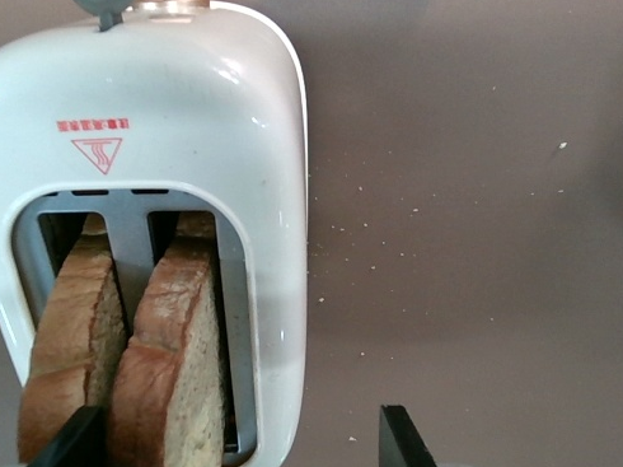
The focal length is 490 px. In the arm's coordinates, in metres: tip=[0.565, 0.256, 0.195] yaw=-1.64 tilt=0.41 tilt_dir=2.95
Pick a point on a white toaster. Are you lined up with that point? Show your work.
White toaster: at (153, 117)
Where the gripper would land: (253, 340)
Error right in the picture ≈ -0.029 m
Error up in the picture ≈ 0.090 m
Picture right, in the arm's axes = (cos(yaw), sin(yaw)) = (cos(-1.64), sin(-1.64)) = (-0.069, -0.998)
Picture up, in the arm's axes = (-sin(yaw), cos(yaw)) = (0.998, -0.069)
Move = error right × picture right + error up × picture up = -0.029 × (-0.069, -0.998) + 0.090 × (0.998, -0.069) = (0.092, 0.023) m
New position = tip + move = (0.565, 0.256) + (0.092, 0.023) = (0.657, 0.279) m
Distance to move = √(0.092² + 0.023²) = 0.095 m
Lined up (within 0.02 m)? 0.095 ≥ 0.02, so no
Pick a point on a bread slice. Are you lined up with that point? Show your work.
Bread slice: at (164, 426)
Where the gripper would land: (253, 340)
Error right in the picture ≈ -0.020 m
Error up in the picture ≈ 0.016 m (as if seen from straight overhead; perspective puts the point's pixel below the landing spot)
Picture right, in the arm's axes = (cos(yaw), sin(yaw)) = (cos(-1.64), sin(-1.64)) = (-0.069, -0.998)
Picture up, in the arm's axes = (-sin(yaw), cos(yaw)) = (0.998, -0.069)
Move = error right × picture right + error up × picture up = -0.020 × (-0.069, -0.998) + 0.016 × (0.998, -0.069) = (0.017, 0.019) m
New position = tip + move = (0.565, 0.256) + (0.017, 0.019) = (0.582, 0.275) m
Distance to move = √(0.017² + 0.019²) = 0.025 m
Lined up (within 0.02 m)? 0.025 ≥ 0.02, so no
